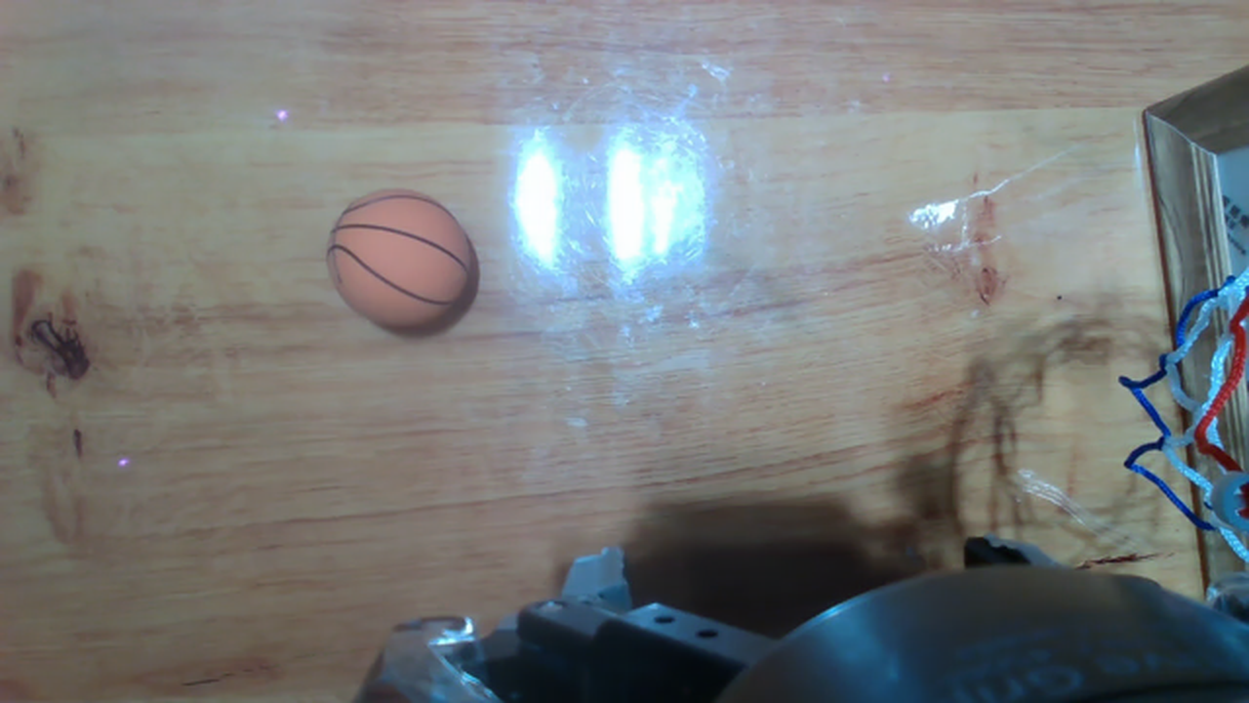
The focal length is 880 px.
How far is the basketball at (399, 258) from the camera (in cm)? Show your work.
Real size ≈ 5.8 cm
Endpoints: (348, 208), (448, 307)
Size in the image = √((448 − 348)² + (307 − 208)²) = 141 px
Distance from the camera = focal length × real size / size in the image = 880 × 5.8 / 141 = 36.2 cm
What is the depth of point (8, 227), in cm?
42.6
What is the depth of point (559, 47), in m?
0.42
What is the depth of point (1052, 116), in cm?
42.3
